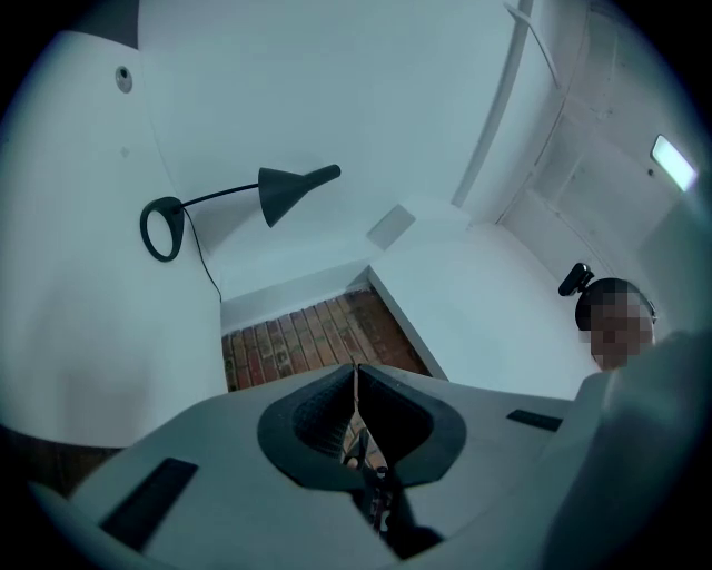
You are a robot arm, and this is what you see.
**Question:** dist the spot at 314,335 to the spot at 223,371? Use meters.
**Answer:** 0.36 metres

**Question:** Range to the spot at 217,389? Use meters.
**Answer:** 0.30 metres

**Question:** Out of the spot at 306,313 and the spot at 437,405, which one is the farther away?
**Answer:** The spot at 306,313

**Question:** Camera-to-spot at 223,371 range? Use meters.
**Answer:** 0.36 metres

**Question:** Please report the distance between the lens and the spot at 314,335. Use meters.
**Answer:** 0.65 metres

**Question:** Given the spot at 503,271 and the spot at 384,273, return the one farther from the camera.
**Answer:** The spot at 503,271

